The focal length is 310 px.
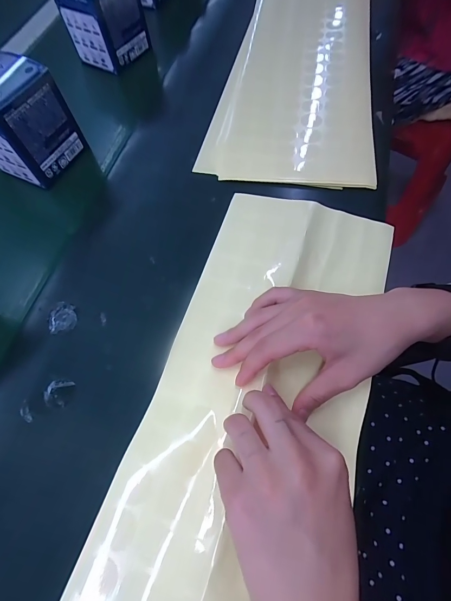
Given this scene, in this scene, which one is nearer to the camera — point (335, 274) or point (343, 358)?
point (343, 358)

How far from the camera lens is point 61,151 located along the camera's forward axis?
1.198 feet

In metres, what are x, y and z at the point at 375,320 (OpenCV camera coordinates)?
(0.102, 0.013, 0.213)

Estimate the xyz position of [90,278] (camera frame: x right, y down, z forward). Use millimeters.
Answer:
(-176, -29, 409)

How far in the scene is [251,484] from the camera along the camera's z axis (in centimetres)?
16.4

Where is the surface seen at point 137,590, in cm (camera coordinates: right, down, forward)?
(-5.6, 18.5, 20.0)

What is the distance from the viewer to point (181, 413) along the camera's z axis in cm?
24.6

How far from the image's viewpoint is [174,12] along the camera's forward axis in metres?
0.591

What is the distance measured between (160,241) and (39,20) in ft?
1.603

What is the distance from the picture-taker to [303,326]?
21.3cm

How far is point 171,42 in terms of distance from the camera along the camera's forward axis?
602mm

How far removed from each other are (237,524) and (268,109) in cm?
42.4

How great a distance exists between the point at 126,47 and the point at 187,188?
0.281 meters

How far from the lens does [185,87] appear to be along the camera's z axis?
528 mm

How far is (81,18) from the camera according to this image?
0.416 meters

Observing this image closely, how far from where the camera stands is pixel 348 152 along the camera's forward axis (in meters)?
0.349

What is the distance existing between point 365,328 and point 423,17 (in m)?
0.758

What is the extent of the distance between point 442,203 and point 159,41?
1.400m

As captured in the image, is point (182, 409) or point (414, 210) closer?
point (182, 409)

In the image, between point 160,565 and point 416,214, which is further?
point 416,214

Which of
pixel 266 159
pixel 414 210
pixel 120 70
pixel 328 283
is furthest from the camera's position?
pixel 414 210

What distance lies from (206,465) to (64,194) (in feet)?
1.168

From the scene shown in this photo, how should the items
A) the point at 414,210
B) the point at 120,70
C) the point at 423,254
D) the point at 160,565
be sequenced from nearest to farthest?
the point at 160,565, the point at 120,70, the point at 414,210, the point at 423,254
